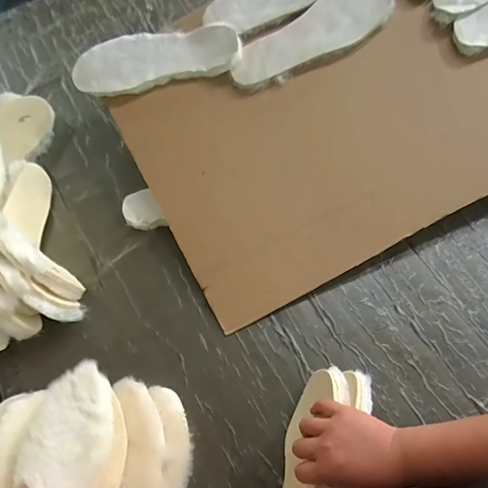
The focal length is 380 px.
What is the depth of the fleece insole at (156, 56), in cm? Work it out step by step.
Opposite edges: (71, 73), (241, 51)
Physical span ≈ 27.4 cm
Apparent span = sqrt((241 - 71)^2 + (73 - 51)^2) = 171 px
Depth = focal length * physical span / apparent span = 380 * 27.4 / 171 = 60.9 cm
